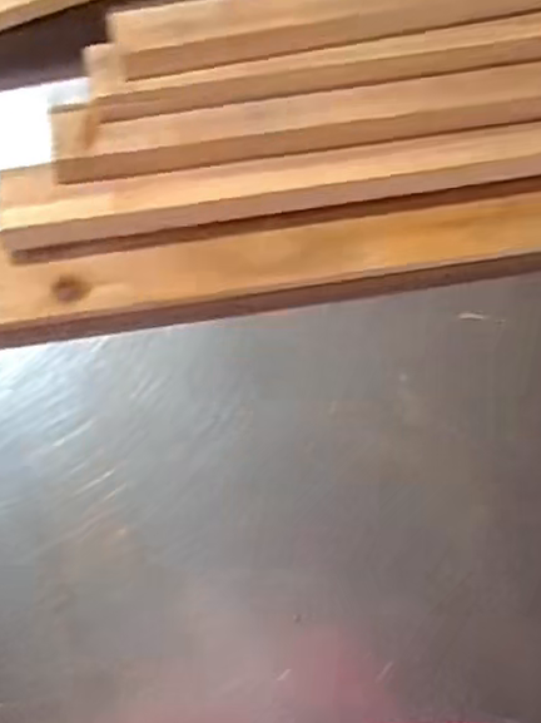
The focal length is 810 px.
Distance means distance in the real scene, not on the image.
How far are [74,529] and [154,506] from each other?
0.05 meters

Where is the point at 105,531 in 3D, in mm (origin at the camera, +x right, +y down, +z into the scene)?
(-105, 109, 501)

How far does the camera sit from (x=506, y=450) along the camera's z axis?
21.89 inches

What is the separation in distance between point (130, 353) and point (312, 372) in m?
0.12

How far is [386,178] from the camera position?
54.7cm

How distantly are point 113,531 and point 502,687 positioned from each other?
26.5 cm

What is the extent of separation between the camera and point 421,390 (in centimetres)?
54.3

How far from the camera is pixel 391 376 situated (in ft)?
1.77

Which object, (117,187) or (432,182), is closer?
(117,187)

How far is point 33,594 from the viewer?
1.607 feet

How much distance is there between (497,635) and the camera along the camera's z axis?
51.8cm

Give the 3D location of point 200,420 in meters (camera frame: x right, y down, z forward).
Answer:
(-0.046, 0.039, 0.518)

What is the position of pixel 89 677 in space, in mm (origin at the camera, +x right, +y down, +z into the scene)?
(-112, 195, 477)

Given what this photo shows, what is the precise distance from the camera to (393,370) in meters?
0.54

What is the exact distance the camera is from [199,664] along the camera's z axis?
1.571ft

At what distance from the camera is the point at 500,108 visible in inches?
22.01

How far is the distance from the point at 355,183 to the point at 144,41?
162 mm

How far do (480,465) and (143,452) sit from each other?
0.736ft

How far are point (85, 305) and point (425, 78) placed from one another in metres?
0.27
